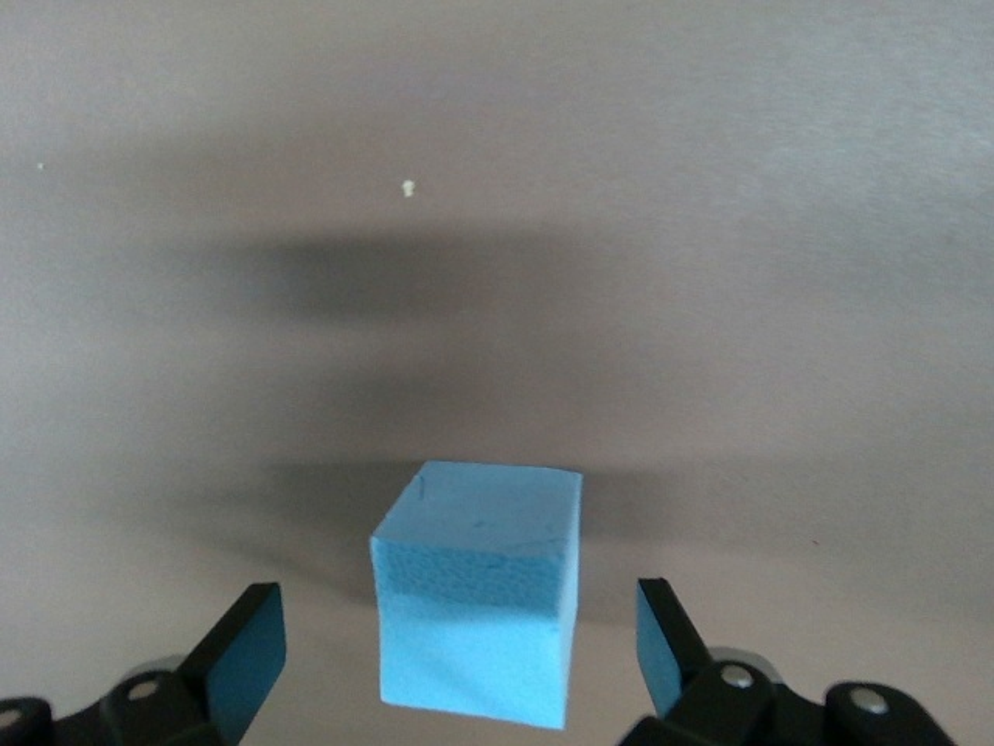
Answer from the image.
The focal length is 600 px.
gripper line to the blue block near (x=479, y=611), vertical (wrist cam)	0.6cm down
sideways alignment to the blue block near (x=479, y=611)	0.5cm right
